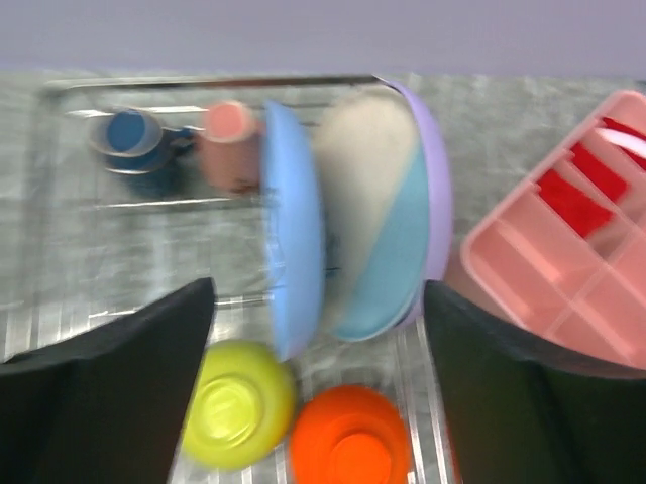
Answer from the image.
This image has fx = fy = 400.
To set a sponge in the opposite half of the image from the part of the lavender plate at (433,193), should the robot put it in the left or right half?
left

Which way should the camera pan to bring the lavender plate at (433,193) to the middle of the frame: left or right?
right

